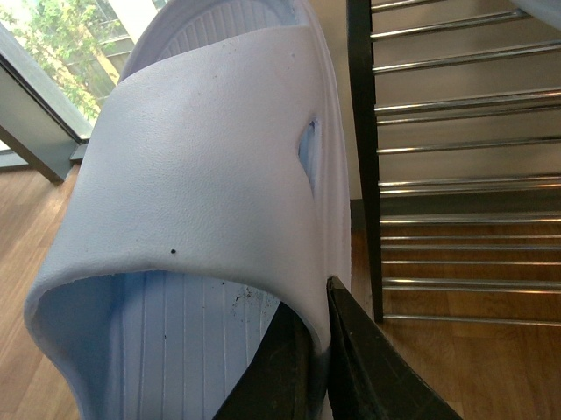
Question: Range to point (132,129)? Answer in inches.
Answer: 3.6 in

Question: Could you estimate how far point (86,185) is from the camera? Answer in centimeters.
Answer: 8.7 cm

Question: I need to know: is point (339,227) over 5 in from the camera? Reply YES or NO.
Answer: NO

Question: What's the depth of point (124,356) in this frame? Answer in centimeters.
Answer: 12.4 cm

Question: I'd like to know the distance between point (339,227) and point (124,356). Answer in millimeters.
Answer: 90 mm

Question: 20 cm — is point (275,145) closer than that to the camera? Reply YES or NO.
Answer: YES

